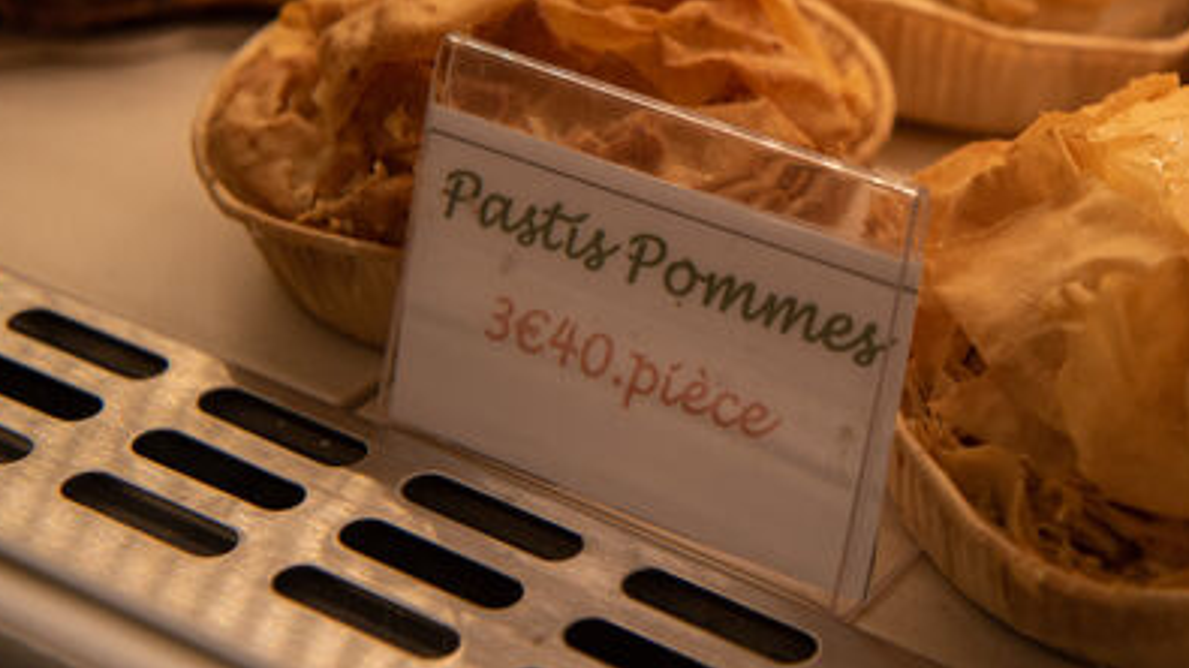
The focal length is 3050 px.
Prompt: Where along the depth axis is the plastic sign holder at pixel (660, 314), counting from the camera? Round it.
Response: 18 in.

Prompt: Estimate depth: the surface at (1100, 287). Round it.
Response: 18 in.

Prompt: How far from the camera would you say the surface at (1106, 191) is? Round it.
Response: 19 in.

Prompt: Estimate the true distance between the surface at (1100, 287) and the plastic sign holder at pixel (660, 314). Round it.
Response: 3 in.

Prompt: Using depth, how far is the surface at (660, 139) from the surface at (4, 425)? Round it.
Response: 5 in.

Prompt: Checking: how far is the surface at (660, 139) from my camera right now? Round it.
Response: 19 in.

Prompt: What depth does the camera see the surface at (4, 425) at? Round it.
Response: 20 in.

